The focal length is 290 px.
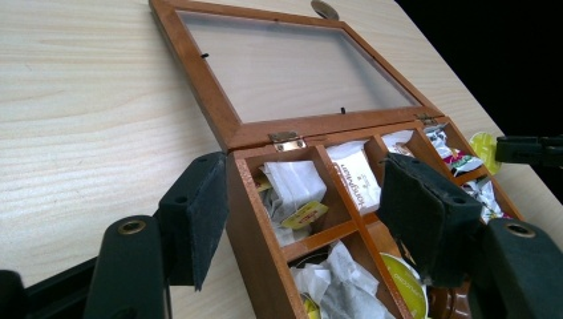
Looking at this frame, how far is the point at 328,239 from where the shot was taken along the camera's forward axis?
0.167 metres

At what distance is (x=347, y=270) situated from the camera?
0.565 ft

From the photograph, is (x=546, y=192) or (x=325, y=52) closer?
(x=325, y=52)

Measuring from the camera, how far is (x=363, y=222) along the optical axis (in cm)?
18.3

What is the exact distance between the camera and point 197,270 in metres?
0.074

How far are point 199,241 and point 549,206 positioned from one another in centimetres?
54.9

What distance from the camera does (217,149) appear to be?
228mm

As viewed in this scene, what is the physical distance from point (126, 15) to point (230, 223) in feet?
0.694

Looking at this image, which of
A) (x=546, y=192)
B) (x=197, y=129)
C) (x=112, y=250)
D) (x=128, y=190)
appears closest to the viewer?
(x=112, y=250)

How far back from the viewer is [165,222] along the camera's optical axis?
0.231ft

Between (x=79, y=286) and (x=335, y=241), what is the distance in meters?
0.143

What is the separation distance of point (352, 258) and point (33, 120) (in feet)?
0.718

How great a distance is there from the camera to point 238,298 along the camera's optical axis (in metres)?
0.181

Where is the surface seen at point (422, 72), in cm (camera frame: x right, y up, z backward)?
(23.8, 14.4, -47.7)

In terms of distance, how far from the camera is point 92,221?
167 millimetres

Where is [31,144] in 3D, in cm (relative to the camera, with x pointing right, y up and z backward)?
(-15.1, 0.9, -17.2)

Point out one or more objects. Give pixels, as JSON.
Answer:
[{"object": "glass-paned lid", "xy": [292, 65]}]

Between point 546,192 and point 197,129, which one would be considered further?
point 546,192
